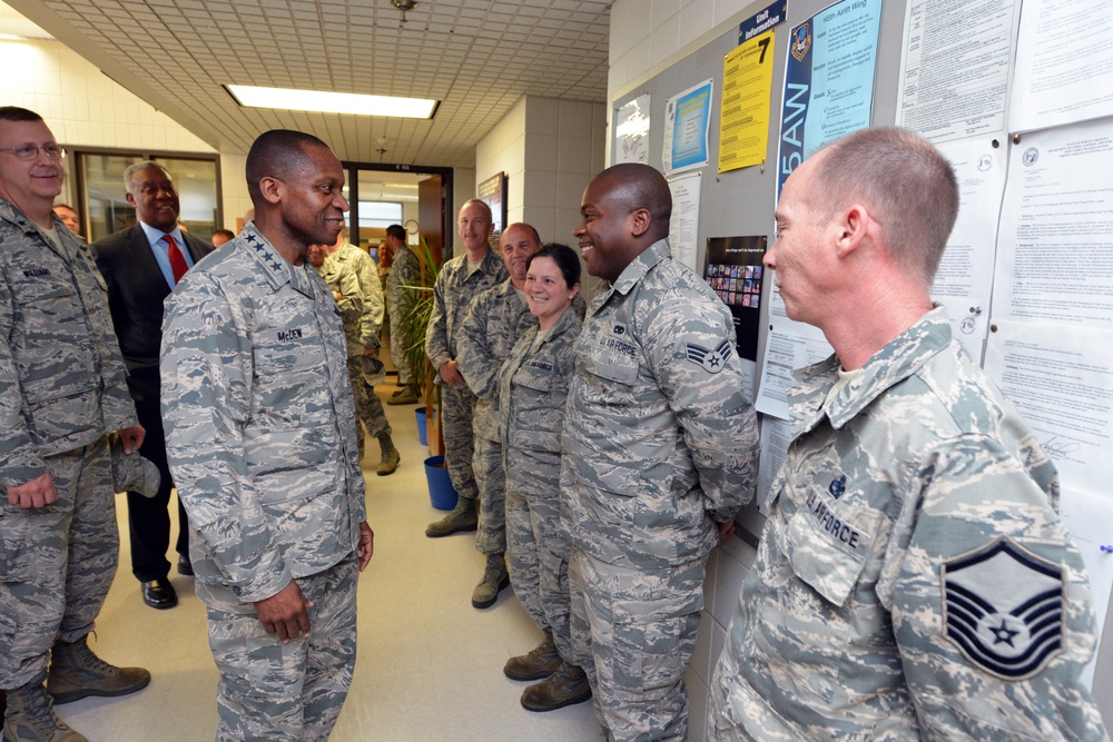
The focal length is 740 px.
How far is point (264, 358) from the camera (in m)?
1.541
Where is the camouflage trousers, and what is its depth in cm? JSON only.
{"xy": [540, 563], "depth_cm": 233.5}
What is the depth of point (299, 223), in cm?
163.1
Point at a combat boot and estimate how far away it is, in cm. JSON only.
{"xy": [89, 674], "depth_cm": 220.6}
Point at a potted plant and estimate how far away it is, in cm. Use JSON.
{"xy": [423, 368], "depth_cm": 412.9}
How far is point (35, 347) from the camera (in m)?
1.942
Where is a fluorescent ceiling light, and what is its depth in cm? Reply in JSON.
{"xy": [332, 102], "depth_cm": 453.6}
